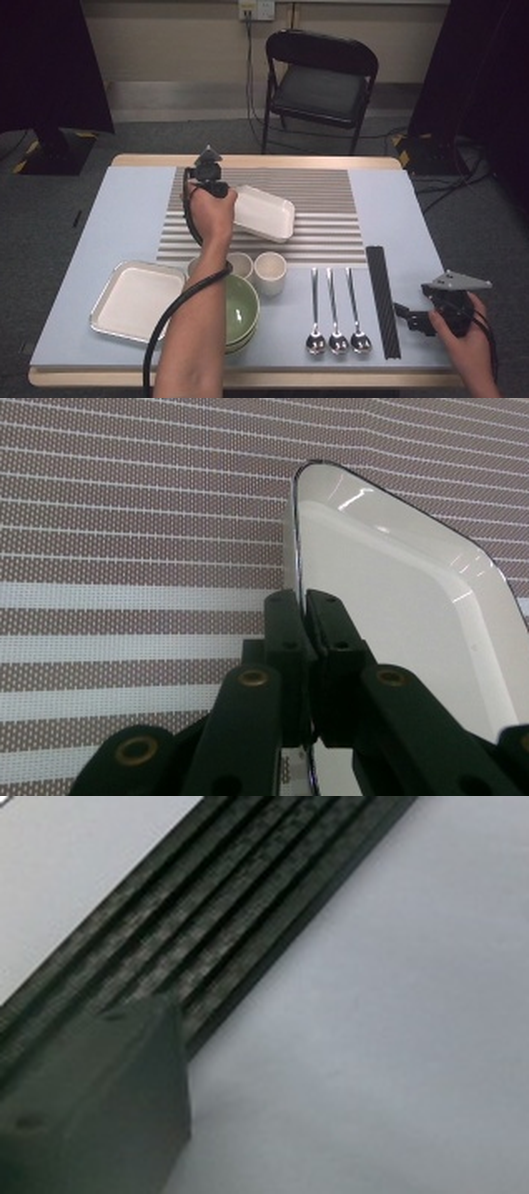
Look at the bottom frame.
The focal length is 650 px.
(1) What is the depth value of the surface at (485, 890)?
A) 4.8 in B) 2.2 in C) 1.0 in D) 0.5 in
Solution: A
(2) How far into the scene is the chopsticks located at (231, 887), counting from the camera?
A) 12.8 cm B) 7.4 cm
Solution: A
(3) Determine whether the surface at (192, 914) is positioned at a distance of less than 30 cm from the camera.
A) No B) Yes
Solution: B
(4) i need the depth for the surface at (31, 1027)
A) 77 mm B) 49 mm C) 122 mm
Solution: C
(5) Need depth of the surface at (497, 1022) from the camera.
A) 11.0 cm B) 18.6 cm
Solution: A
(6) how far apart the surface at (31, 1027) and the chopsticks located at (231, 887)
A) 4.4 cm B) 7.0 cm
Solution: A
